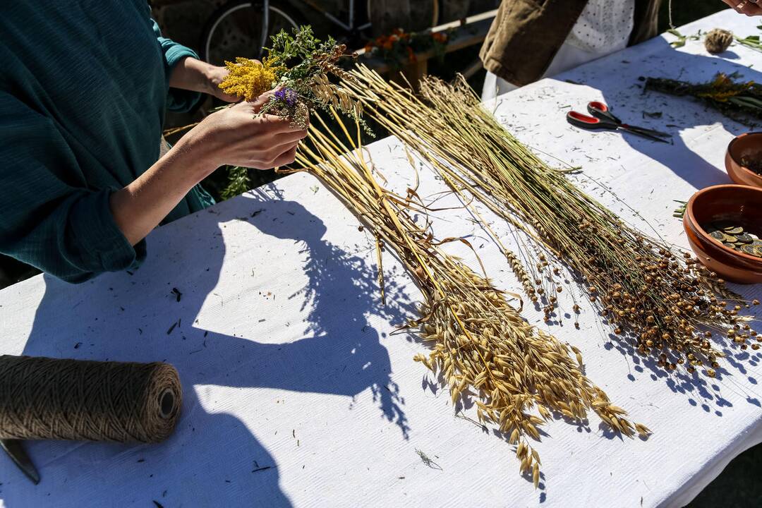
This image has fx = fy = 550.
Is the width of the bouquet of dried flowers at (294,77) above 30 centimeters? No
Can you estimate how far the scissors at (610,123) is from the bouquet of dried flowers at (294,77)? Around 67.5 centimeters
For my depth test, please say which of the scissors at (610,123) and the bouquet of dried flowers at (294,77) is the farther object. The scissors
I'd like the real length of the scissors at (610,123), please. Around 20.6 centimeters
